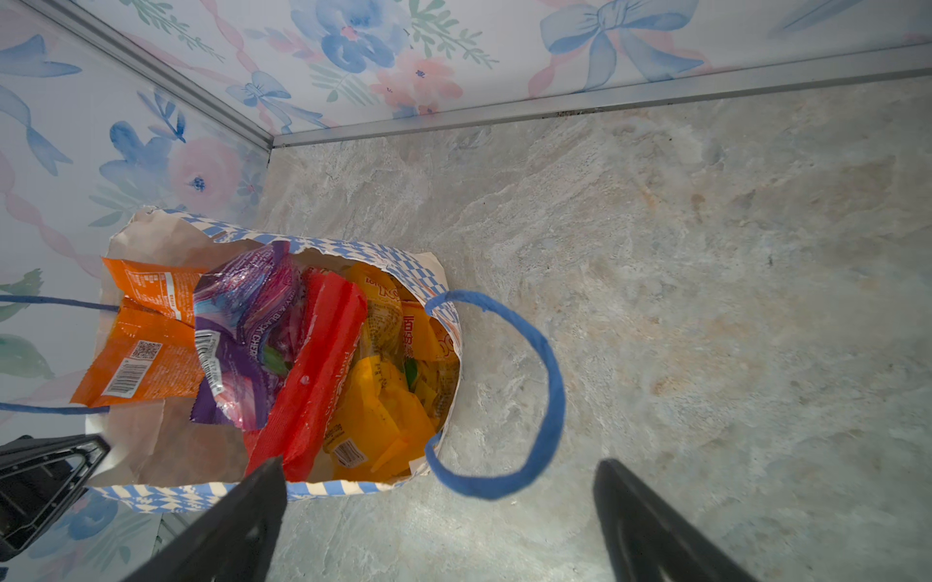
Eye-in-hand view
Q: Would pulling the red pack located at (289, 437) toward the orange pouch located at (147, 366) mean dragging it to the right in the image?
A: no
Q: To increase the gap between the red pack located at (289, 437) and the orange pouch located at (147, 366) by moving only the red pack located at (289, 437), do I sweep it left or right in the image?
A: right
